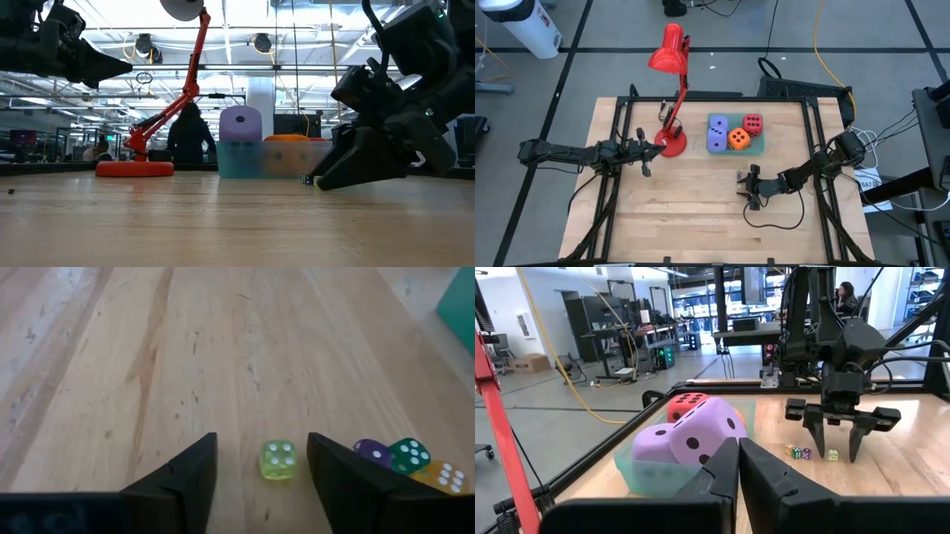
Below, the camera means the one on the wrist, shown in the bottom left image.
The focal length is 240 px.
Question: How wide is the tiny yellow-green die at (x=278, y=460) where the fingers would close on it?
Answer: 1.5 cm

